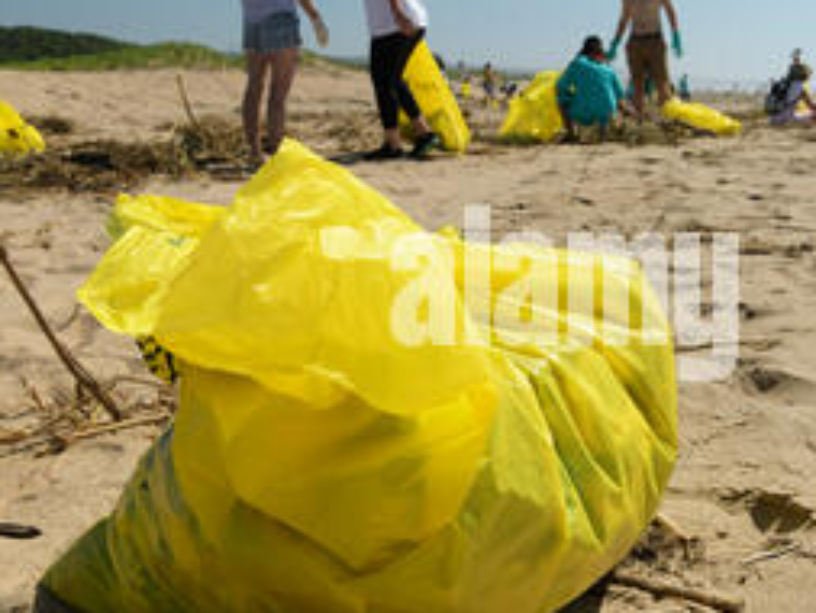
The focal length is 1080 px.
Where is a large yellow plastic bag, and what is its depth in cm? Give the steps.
Location: (369, 427)
Edge pixels: (143, 459), (672, 408)
Span in pixels = √((672 - 143)² + (459 - 408)²) = 531 px
Physical span ≈ 47.5 cm
Depth = focal length · physical span / span in pixels = 1080 · 47.5 / 531 = 96.6 cm
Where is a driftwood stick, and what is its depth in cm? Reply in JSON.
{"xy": [56, 340], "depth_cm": 128.3}
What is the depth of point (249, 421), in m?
0.942
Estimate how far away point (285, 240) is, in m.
0.938
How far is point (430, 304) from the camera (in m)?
0.935
